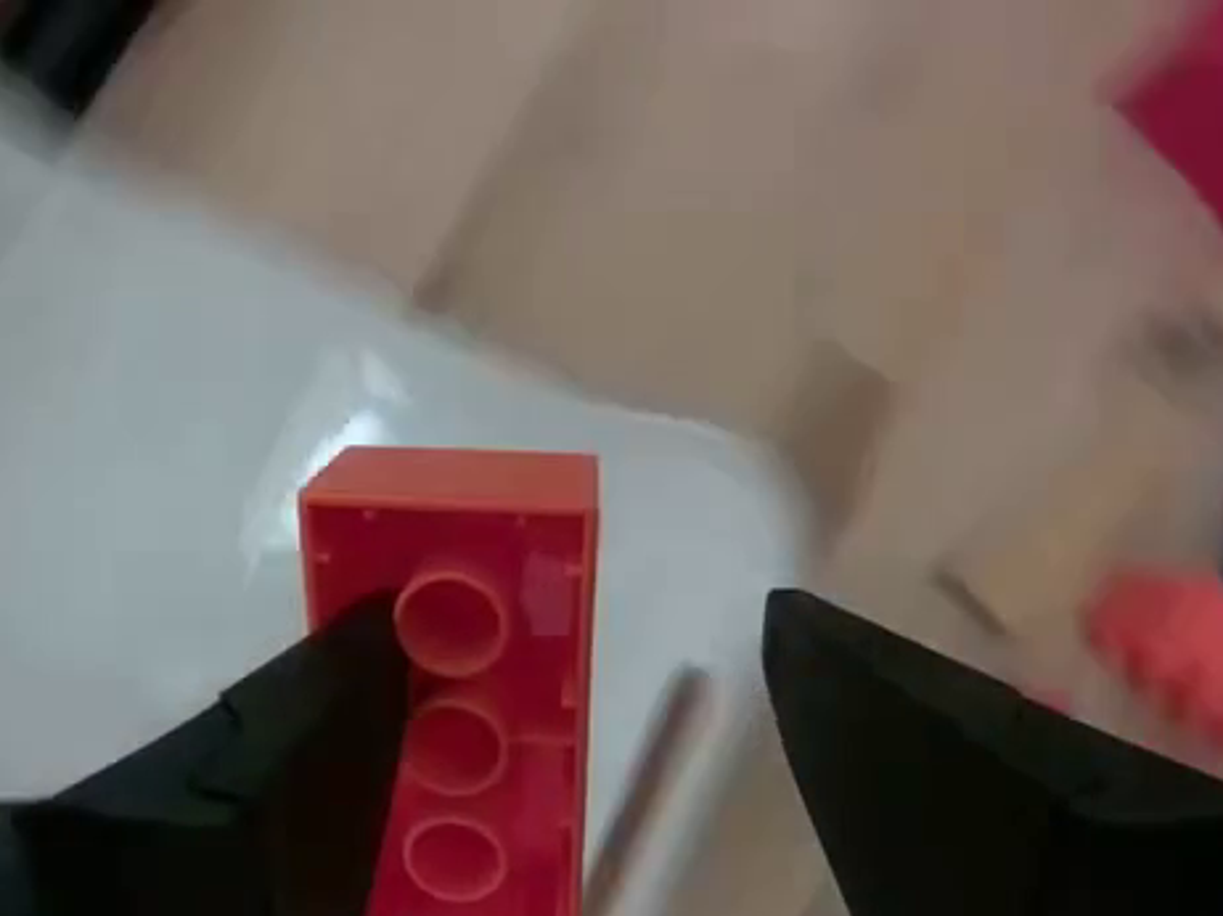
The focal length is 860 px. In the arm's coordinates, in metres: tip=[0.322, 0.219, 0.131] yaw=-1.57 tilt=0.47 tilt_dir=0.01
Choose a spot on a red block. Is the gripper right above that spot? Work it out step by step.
Red block: at (1189, 639)
Spot straight below the gripper: (585, 633)
Offset right in the image ≈ 0.165 m
Offset up in the image ≈ -0.007 m
Image right, in the arm's axes = (cos(yaw), sin(yaw)) = (cos(-1.57), sin(-1.57)) = (0.001, -1.000)
Image up, in the arm's axes = (-sin(yaw), cos(yaw)) = (1.000, 0.001)
Move = offset right × image right + offset up × image up = 0.165 × (0.001, -1.000) + (-0.007) × (1.000, 0.001) = (-0.007, -0.165) m
Goal = tip + move = (0.322, 0.219) + (-0.007, -0.165) = (0.315, 0.054) m
Distance to move = √((-0.007)² + (-0.165)²) = 0.165 m
Lined up (within 0.02 m)? 0.165 ≥ 0.02, so no
